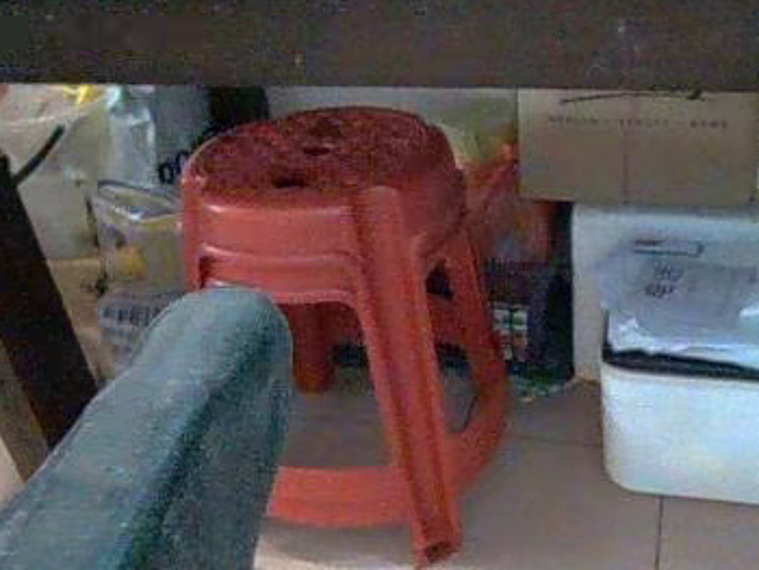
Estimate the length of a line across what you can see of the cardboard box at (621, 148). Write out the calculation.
Actual size ≈ 29.6 cm
Edges: (520, 147), (756, 151)
Apparent size = √((756 − 520)² + (151 − 147)²) = 236 px
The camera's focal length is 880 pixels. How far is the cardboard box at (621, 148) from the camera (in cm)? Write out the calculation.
Distance = focal length × actual size ÷ apparent size = 880 × 29.6 ÷ 236 = 110.4 cm
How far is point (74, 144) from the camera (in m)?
1.30
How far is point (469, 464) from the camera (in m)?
1.04
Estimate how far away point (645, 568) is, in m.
1.02
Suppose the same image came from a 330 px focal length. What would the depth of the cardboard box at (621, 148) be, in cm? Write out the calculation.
Distance = focal length × actual size ÷ apparent size = 330 × 29.6 ÷ 236 = 41.4 cm
